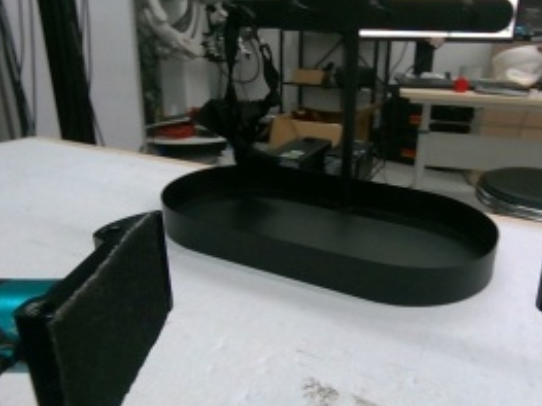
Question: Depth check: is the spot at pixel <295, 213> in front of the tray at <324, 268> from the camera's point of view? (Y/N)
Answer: N

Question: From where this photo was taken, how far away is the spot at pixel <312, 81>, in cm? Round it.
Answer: 316 cm

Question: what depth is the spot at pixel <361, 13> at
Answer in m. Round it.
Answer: 0.36 m

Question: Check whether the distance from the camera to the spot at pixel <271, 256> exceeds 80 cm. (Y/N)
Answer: N

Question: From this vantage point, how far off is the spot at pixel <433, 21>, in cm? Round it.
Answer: 33 cm

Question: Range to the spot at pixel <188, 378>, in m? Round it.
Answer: 0.24 m

